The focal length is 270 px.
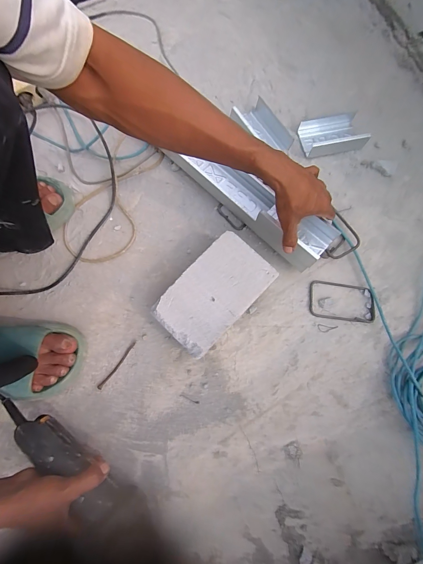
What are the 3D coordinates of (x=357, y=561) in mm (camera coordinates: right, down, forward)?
(223, 427, 413)

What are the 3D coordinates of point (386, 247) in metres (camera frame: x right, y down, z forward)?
(0.357, -0.069, 0.552)

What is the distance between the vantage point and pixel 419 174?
0.586 metres

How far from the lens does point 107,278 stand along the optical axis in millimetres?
525

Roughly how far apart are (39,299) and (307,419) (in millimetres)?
537

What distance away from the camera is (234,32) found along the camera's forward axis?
709 millimetres

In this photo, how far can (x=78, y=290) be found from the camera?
0.523 meters

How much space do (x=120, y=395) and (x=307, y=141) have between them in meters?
0.659

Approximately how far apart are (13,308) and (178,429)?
0.379 metres

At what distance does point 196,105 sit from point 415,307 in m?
0.523

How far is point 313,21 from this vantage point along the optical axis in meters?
0.718

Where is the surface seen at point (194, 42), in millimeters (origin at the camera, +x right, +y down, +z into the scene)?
(-45, -632, 714)

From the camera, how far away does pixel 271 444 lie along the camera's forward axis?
45.7 centimetres

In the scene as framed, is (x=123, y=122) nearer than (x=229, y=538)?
Yes

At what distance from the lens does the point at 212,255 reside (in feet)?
1.506

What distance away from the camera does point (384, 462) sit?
0.451 m

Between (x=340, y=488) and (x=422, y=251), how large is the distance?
466mm

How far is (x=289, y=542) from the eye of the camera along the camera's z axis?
423mm

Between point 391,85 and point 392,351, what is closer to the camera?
point 392,351

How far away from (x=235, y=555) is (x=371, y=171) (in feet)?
2.470

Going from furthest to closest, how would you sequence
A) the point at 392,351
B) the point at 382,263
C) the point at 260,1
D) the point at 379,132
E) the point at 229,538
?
the point at 260,1, the point at 379,132, the point at 382,263, the point at 392,351, the point at 229,538

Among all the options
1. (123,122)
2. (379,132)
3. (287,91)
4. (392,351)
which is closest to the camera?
(123,122)

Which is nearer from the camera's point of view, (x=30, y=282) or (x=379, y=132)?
(x=30, y=282)
